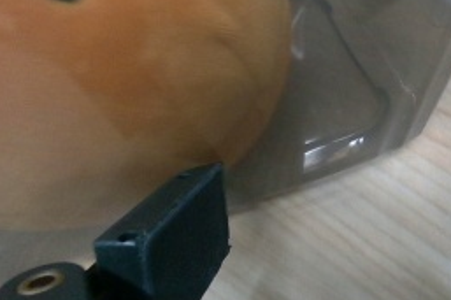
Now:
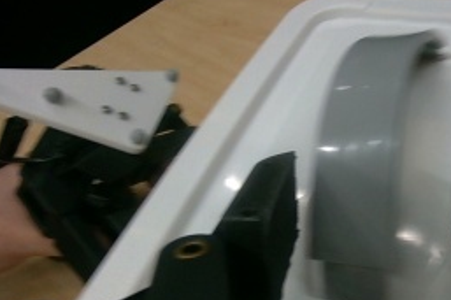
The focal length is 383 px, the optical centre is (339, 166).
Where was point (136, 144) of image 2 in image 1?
out of view
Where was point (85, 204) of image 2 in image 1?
out of view
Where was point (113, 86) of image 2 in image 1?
out of view
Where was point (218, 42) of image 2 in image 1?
out of view
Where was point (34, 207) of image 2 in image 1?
out of view
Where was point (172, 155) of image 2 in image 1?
out of view
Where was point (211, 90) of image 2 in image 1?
out of view
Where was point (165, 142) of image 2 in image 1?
out of view
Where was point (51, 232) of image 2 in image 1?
out of view
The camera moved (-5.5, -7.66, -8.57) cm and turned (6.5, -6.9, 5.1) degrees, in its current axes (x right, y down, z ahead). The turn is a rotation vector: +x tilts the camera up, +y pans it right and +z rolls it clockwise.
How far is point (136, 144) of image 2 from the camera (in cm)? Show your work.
In image 1: out of view, so can't triangulate
Depth ≈ 18.4 cm
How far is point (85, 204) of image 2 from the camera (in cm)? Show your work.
In image 1: out of view, so can't triangulate
Depth ≈ 20.4 cm
